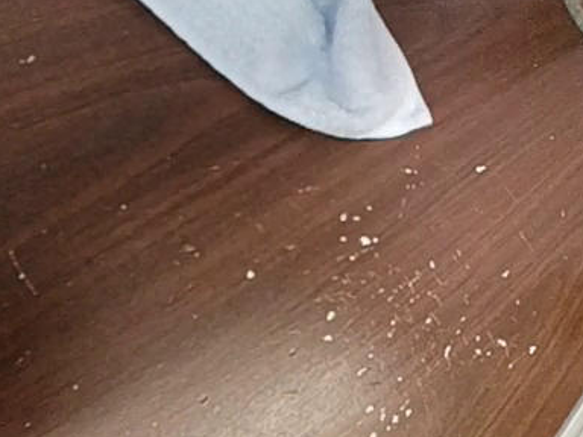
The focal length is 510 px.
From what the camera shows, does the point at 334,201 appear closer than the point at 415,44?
Yes

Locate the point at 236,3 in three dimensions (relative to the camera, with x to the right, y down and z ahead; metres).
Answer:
(-0.025, -0.098, 0.219)

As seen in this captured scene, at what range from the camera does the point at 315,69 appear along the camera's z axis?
0.238m

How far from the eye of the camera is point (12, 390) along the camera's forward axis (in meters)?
0.152

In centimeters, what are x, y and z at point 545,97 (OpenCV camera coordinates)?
(19.7, -9.4, 35.6)

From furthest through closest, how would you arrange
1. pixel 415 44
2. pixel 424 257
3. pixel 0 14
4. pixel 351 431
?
pixel 415 44
pixel 424 257
pixel 351 431
pixel 0 14

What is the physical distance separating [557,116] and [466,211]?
155 millimetres

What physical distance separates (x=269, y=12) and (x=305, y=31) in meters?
0.020

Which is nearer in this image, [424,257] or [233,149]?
[233,149]

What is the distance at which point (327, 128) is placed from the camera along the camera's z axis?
22.9 centimetres

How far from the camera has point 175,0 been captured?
0.209 m

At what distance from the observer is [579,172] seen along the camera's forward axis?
0.360m

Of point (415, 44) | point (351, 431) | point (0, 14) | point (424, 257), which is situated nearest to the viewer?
point (0, 14)

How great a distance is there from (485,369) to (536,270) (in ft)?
0.269

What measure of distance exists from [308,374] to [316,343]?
0.045ft

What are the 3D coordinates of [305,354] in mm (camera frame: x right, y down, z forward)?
(6, 58, 212)

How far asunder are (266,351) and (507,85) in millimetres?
253

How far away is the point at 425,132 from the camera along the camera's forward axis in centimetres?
27.5

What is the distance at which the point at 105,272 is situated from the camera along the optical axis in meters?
0.178

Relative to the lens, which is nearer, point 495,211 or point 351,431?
point 351,431

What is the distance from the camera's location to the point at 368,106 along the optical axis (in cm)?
23.0

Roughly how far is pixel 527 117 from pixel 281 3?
207 millimetres

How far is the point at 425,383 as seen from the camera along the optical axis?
24.2 cm
